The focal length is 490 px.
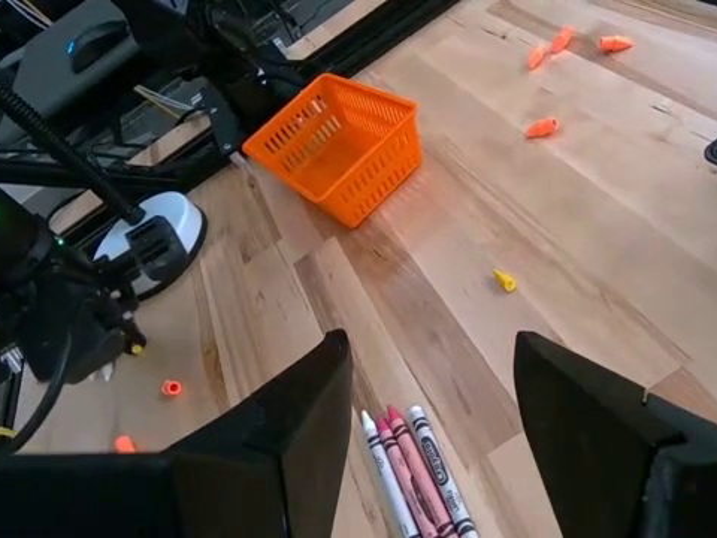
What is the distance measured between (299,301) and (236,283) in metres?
0.082

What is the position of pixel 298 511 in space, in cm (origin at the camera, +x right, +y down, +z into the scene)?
(-0.8, 3.2, 6.5)

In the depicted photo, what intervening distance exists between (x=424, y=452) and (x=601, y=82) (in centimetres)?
32.1

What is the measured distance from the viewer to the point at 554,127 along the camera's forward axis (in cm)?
37.4

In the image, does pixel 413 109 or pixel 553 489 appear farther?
pixel 413 109

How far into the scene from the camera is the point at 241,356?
15.49 inches

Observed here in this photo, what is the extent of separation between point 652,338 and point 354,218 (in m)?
0.237

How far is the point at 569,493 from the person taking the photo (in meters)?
0.077

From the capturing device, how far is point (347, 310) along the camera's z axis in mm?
369

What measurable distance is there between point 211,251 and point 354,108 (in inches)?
7.93

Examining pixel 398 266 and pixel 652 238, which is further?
pixel 398 266

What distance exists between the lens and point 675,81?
0.344 metres

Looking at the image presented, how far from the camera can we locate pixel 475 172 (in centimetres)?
38.8

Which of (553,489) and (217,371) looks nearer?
(553,489)

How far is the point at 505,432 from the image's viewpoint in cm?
26.3

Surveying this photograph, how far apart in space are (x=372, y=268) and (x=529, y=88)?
21.4cm

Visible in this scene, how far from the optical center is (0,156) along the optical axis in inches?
20.01

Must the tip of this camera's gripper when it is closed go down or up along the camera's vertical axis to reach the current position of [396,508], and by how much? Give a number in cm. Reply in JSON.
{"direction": "down", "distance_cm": 11.3}

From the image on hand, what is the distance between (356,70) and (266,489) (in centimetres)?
58.1

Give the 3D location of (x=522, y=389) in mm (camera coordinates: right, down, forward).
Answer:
(33, 25, 96)

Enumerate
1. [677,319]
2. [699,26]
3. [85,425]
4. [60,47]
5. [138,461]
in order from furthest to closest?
1. [60,47]
2. [85,425]
3. [699,26]
4. [677,319]
5. [138,461]

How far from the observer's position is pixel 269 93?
1.836 ft

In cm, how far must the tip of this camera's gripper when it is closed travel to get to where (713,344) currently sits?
21.1

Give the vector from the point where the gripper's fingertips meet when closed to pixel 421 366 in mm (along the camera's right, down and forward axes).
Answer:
(23, 45, 203)

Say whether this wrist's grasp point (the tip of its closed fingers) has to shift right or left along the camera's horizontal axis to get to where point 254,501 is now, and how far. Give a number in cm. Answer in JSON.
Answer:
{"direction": "left", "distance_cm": 2.9}

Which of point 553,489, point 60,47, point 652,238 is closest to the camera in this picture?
point 553,489

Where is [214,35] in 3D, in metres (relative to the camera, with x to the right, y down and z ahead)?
(-0.141, -0.230, 0.484)
